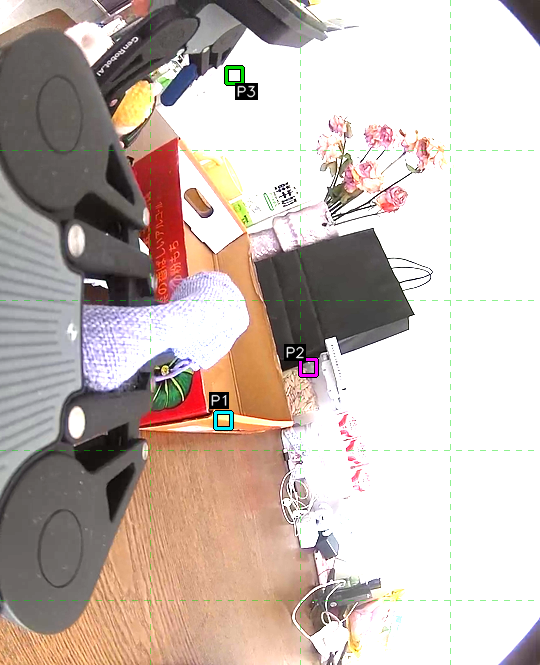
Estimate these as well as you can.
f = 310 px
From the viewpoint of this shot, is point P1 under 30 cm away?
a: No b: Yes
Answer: b
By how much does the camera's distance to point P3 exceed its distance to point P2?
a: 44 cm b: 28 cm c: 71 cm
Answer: c
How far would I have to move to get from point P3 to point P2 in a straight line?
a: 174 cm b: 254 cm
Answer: a
